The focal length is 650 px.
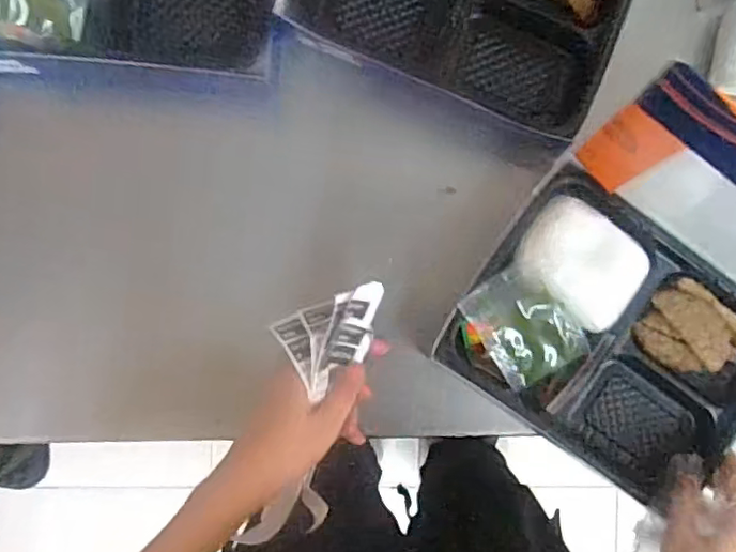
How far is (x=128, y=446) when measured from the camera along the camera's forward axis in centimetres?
137.9

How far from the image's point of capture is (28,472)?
4.003ft

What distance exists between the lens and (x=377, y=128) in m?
0.49

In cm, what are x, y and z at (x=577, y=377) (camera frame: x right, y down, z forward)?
(15.3, 7.4, 45.1)

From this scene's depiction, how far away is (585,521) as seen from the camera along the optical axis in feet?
2.36

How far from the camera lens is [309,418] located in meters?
0.41

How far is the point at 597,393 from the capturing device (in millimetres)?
462

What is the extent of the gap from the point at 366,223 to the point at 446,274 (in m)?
0.07

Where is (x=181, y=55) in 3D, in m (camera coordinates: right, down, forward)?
(-0.125, -0.151, 0.495)

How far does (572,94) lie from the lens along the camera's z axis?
18.21 inches

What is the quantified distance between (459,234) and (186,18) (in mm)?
241

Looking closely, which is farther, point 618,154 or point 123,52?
point 123,52

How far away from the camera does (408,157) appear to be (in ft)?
1.61

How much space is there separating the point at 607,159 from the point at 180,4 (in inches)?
12.32

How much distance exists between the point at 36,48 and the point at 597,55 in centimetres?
38.1

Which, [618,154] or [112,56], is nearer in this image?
[618,154]

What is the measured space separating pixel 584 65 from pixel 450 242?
15.5cm

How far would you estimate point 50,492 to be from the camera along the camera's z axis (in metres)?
1.31

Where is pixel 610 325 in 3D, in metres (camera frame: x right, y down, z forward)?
(0.175, 0.036, 0.446)

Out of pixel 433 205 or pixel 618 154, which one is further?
pixel 433 205

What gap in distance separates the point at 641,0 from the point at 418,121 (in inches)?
8.08
